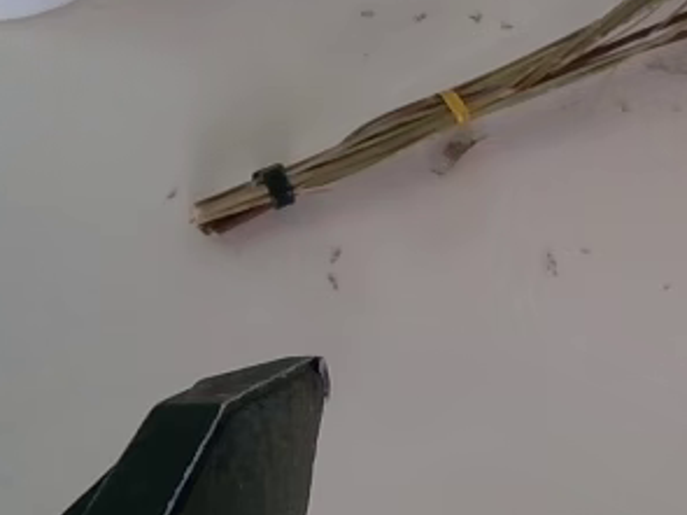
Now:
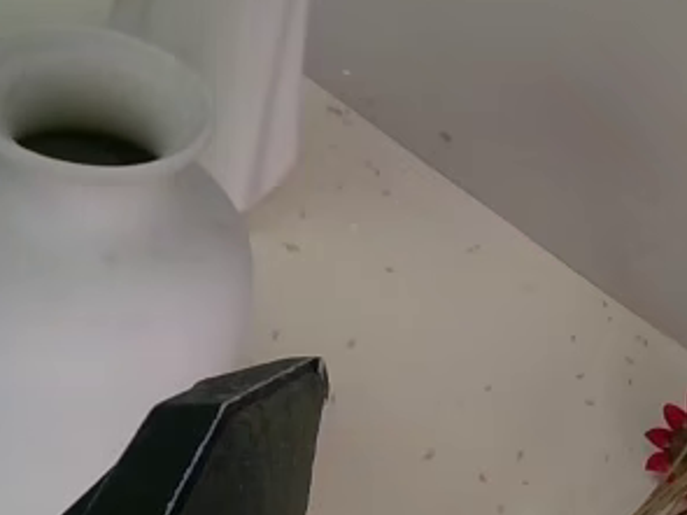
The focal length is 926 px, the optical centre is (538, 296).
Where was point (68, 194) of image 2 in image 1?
out of view
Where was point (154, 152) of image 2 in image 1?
out of view
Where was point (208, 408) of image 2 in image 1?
on the gripper
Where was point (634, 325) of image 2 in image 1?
out of view
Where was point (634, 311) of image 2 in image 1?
out of view
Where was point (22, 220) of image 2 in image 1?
out of view
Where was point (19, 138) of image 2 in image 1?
out of view
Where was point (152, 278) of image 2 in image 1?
out of view
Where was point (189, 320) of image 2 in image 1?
out of view
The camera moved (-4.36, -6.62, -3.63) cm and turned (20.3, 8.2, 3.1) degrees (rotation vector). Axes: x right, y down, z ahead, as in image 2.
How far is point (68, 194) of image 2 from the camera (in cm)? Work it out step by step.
Match in image 1: out of view, so can't triangulate
Depth by eye ≈ 17.5 cm
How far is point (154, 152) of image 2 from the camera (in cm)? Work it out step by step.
Match in image 1: out of view, so can't triangulate
Depth by eye ≈ 20.4 cm
